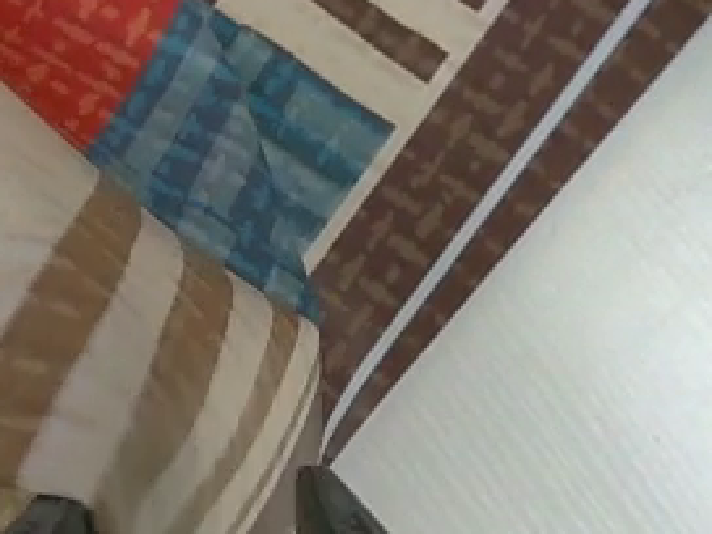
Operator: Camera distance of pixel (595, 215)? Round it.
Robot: 31 cm.
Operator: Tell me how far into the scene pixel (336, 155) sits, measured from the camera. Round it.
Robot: 31 cm.
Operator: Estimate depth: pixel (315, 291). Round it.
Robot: 31 cm.
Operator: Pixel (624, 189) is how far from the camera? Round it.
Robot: 31 cm.
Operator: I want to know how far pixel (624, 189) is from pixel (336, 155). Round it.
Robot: 8 cm.
